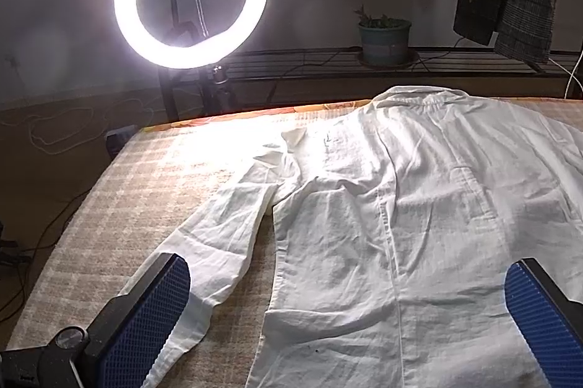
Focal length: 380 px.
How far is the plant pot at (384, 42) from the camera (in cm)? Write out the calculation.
Physical size: about 12.6 cm
Edge pixels: (360, 39), (409, 39)
Size in pixels = 409 - 360 = 49 px
Distance from the camera = focal length * physical size / size in pixels = 380 * 12.6 / 49 = 97.7 cm
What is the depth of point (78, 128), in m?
1.188
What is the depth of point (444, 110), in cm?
55.9
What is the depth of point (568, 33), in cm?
131.5
